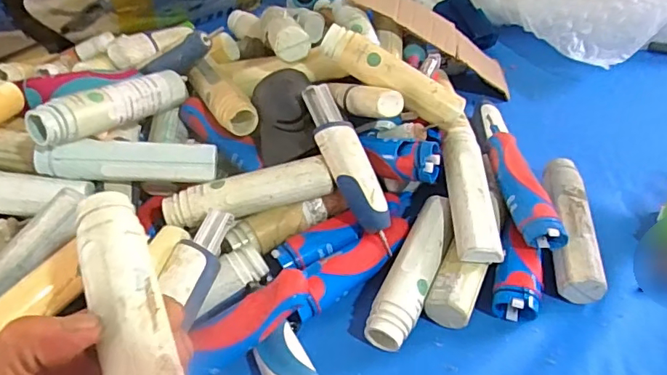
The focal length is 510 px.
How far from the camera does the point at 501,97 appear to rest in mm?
593

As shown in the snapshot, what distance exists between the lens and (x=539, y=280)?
0.398 m

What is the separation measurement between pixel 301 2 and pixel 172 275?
450 mm

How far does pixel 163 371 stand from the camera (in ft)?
0.788

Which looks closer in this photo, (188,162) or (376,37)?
(188,162)

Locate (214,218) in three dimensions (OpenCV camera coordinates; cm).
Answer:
(-9.3, 2.4, 40.2)

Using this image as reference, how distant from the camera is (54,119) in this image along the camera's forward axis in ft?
1.278

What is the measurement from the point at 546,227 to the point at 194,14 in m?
0.531

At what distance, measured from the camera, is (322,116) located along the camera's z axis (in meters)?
0.435

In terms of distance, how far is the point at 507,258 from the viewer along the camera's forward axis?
41.6 centimetres

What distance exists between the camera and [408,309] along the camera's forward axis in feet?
1.249

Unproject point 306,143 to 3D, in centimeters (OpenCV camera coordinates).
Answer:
(-2.4, -3.9, 45.2)

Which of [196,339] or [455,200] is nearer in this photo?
[196,339]

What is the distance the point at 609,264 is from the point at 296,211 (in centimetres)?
26.9

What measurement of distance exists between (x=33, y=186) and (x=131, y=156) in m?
0.082

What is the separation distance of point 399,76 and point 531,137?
0.188m

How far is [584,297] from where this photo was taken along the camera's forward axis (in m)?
0.394

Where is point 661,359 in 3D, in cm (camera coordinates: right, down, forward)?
(23.7, 12.4, 37.1)

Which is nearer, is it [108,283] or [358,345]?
[108,283]

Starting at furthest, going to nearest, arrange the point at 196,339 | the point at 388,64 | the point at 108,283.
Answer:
1. the point at 388,64
2. the point at 196,339
3. the point at 108,283

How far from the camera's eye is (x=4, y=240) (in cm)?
39.7

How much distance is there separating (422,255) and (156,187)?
0.244 m

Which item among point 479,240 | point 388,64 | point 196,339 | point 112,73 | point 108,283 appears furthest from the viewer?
point 112,73
